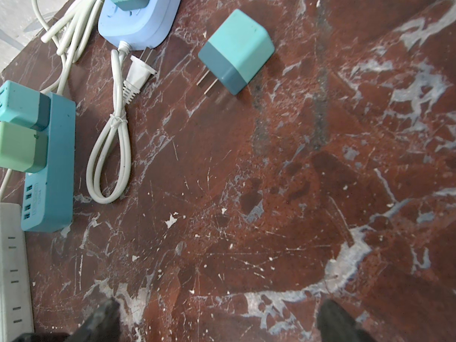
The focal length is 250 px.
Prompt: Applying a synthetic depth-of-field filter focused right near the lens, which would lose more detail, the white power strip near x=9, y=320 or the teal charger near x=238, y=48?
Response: the white power strip

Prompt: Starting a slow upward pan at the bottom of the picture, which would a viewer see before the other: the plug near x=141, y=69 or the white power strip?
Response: the white power strip

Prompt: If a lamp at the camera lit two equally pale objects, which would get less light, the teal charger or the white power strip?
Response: the white power strip

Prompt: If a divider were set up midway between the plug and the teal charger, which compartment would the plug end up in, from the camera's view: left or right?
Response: left

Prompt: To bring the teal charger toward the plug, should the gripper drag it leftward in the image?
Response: yes

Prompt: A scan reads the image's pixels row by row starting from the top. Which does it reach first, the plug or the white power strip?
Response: the plug

